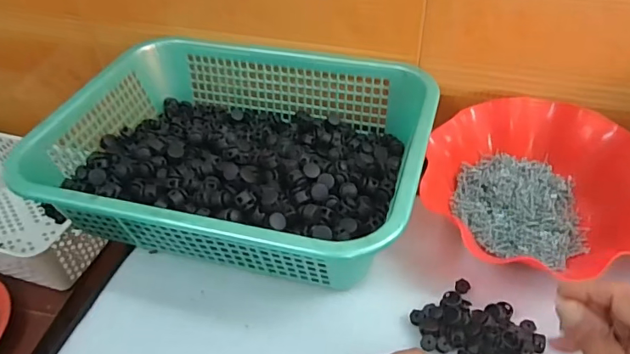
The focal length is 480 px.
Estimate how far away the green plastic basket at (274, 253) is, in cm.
52.6
